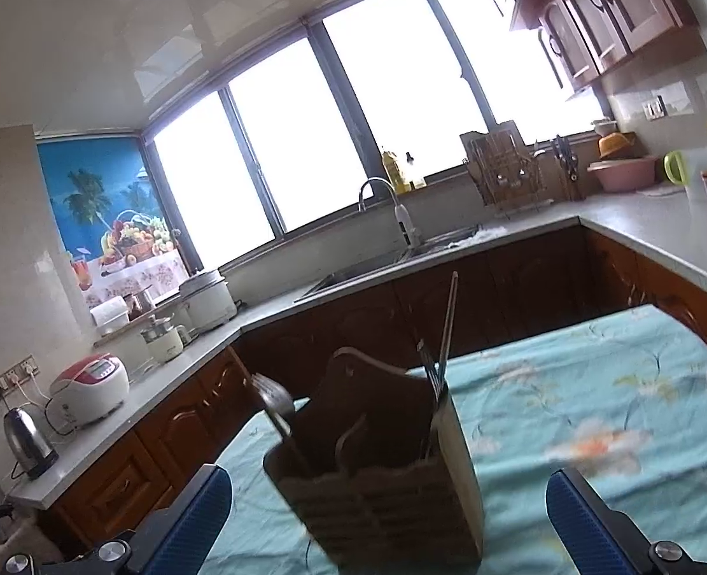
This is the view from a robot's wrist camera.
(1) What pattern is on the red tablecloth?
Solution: The tablecloth is light blue-green, with flowers.
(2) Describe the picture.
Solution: A tilted view of a kitchen shows a utensil holder on a cloth-covered table between two gripper fingers, with counters, a sink, appliances and bright windows behind it.
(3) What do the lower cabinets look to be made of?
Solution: They appear to be made of wood.
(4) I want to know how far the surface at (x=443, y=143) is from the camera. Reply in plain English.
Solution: Seen from the camera, the surface at (x=443, y=143) lies at a depth of 1.94 m.
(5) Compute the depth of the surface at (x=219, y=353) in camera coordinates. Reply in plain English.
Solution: From where the picture was taken, the surface at (x=219, y=353) is about 1.50 m away.
